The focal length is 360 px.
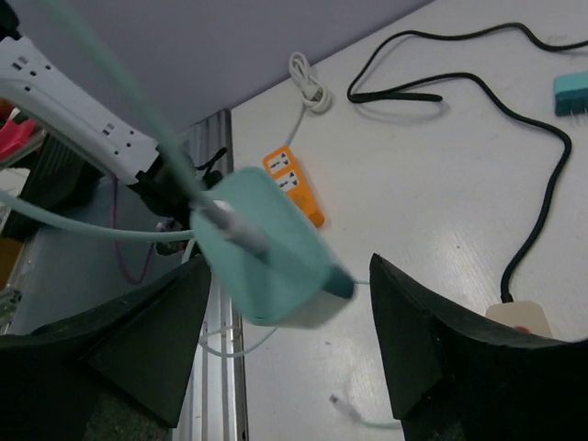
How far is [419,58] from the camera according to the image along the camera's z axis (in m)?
0.601

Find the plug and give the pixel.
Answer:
[241, 231]

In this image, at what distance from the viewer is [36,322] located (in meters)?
0.668

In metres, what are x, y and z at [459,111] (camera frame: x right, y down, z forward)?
(0.222, -0.150, 0.502)

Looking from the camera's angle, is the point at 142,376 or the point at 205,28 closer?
the point at 142,376

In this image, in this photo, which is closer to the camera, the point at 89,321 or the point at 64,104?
the point at 89,321

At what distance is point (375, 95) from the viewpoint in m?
0.588

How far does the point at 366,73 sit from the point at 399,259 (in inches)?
14.93

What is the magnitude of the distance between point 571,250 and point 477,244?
0.276 feet

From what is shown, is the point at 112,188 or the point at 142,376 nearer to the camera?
the point at 142,376

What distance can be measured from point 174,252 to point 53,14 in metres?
0.434

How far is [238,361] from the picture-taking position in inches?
17.37

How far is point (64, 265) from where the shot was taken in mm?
736

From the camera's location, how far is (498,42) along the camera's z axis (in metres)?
0.542

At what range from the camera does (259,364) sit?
42.7 centimetres

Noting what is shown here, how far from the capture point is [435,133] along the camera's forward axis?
499 mm

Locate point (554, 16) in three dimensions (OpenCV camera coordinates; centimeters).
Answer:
(37.1, -29.7, 52.2)

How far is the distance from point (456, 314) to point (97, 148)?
48.1 centimetres
